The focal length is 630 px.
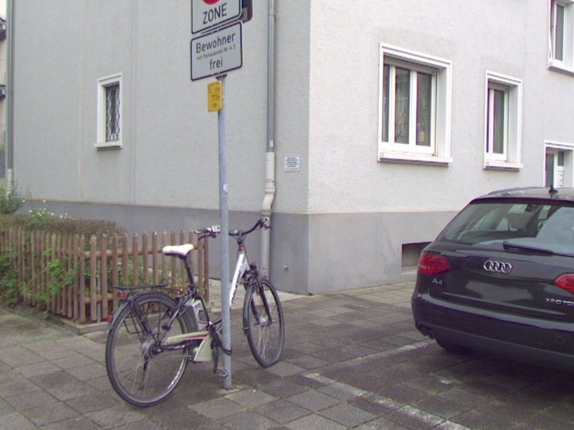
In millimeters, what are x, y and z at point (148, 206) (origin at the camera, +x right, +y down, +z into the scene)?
(-2372, -149, 10650)

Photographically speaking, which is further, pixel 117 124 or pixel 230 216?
pixel 117 124

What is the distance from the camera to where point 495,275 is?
4.62 meters

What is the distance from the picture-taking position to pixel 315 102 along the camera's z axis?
8.09 m

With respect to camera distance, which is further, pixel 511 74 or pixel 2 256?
pixel 511 74

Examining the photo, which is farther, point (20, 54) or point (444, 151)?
point (20, 54)

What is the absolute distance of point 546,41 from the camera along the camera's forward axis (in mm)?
12481

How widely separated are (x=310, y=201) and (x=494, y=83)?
17.5ft

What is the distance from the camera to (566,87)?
13.5 meters

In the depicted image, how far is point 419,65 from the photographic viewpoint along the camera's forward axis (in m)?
9.95

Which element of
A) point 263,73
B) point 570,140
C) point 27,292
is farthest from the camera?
point 570,140

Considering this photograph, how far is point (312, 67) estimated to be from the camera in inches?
316

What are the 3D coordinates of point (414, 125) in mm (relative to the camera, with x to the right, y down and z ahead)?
(1944, -1334, 9964)

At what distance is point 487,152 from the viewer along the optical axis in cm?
1108

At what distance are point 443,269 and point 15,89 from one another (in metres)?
13.1

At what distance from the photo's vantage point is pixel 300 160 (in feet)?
26.8

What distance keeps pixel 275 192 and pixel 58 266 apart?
10.7 ft

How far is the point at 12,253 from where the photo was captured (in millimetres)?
6916

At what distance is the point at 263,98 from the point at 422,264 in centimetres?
423

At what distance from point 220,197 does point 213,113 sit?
48.6 inches

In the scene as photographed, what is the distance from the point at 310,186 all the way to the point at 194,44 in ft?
12.2

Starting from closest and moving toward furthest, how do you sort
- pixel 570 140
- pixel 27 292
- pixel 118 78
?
pixel 27 292 < pixel 118 78 < pixel 570 140

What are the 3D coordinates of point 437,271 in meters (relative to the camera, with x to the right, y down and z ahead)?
(1.12, 0.40, 4.94)
